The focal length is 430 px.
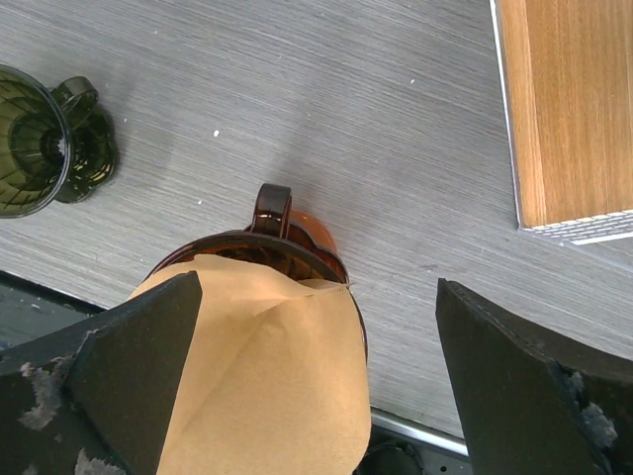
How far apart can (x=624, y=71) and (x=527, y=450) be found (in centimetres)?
37.6

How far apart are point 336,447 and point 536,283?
29.1cm

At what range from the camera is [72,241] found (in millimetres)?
396

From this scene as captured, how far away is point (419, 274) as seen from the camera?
0.39 m

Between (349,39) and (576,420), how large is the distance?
35.0 cm

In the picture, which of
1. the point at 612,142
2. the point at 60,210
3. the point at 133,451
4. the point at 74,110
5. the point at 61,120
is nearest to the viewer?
the point at 133,451

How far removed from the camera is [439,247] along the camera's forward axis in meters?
0.38

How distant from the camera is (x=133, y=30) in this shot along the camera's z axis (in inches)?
14.26

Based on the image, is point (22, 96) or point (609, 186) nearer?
point (22, 96)

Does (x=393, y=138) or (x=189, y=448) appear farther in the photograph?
(x=393, y=138)

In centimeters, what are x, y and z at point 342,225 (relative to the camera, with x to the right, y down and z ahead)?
(2.4, -1.1, 38.4)

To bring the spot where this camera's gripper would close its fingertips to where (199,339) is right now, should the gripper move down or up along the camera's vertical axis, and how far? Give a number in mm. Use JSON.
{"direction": "down", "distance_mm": 23}

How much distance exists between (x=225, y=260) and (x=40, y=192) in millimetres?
243

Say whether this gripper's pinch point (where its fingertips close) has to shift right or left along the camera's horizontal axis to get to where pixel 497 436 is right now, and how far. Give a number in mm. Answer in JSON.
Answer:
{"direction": "right", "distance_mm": 42}

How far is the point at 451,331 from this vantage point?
130 millimetres

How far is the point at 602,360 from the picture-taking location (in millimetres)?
78

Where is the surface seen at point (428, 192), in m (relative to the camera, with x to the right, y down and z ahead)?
(0.099, -0.040, 0.376)

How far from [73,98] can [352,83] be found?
8.43 inches

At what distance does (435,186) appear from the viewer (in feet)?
1.23

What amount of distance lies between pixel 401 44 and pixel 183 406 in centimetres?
31.9

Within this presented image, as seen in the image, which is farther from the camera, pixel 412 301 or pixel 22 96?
pixel 412 301

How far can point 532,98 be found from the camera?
1.137ft

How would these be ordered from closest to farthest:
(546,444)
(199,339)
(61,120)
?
(546,444) < (199,339) < (61,120)

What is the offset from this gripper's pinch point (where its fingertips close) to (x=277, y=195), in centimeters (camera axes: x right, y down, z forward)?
(-1.7, -3.6, 4.0)

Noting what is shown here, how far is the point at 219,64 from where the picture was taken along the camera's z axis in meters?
0.36

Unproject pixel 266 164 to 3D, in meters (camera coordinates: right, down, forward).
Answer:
(-0.044, -0.064, 0.377)

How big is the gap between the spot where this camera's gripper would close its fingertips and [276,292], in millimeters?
19
